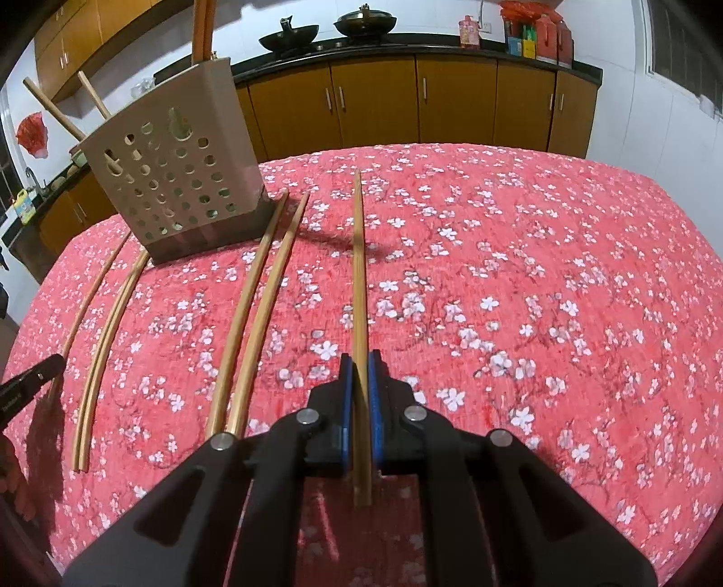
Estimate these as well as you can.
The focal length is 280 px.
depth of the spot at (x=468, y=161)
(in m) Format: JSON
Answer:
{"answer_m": 0.263}
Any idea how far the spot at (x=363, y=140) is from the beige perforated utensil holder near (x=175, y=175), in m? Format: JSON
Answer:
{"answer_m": 1.226}
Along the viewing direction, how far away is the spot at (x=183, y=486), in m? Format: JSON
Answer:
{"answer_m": 0.047}
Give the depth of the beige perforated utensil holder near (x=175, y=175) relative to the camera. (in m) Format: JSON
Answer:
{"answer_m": 0.154}
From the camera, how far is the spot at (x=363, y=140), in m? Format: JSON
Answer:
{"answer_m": 1.184}
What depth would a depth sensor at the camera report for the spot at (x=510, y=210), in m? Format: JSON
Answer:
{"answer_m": 0.199}
